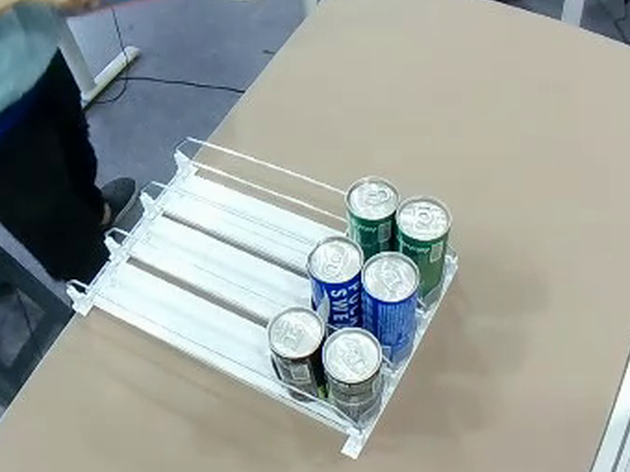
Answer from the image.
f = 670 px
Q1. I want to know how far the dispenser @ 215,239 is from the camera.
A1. 79.4 centimeters.

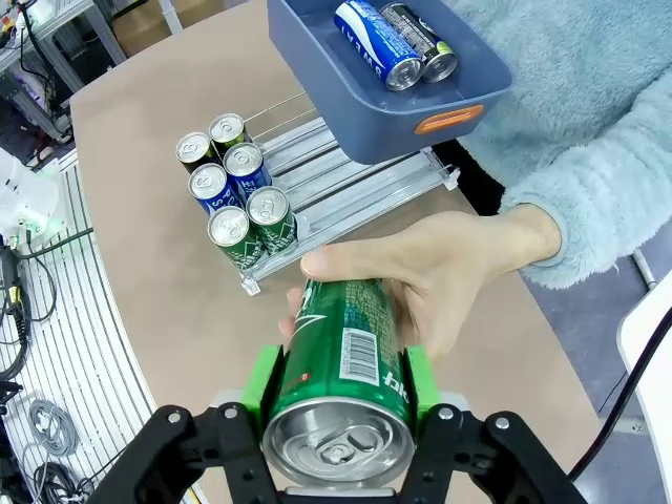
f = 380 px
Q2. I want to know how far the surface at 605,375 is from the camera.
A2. 134.6 centimeters.

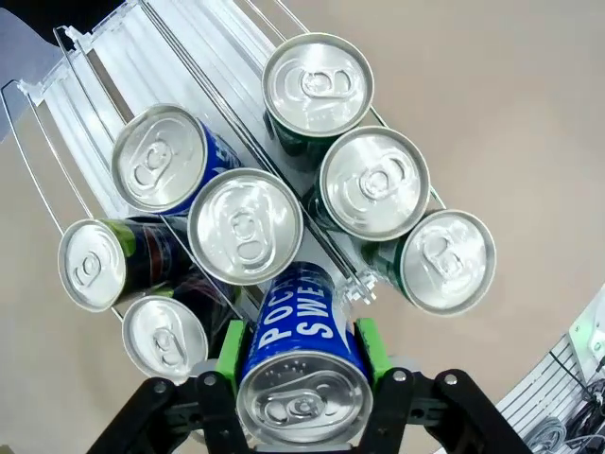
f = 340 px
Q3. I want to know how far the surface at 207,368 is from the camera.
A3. 11.4 centimeters.

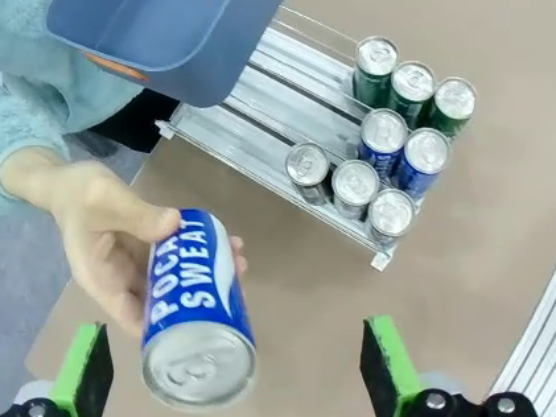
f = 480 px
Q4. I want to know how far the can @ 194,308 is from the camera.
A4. 19.4 centimeters.

